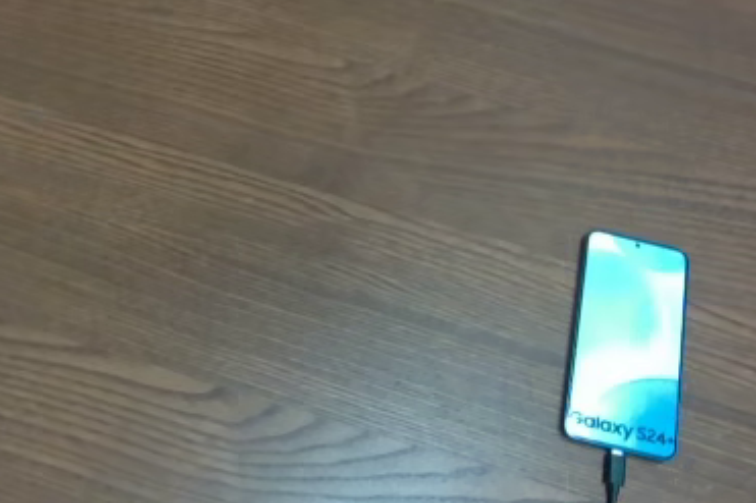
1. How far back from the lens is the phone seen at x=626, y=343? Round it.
Around 46 cm
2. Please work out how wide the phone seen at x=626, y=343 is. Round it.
Around 7 cm
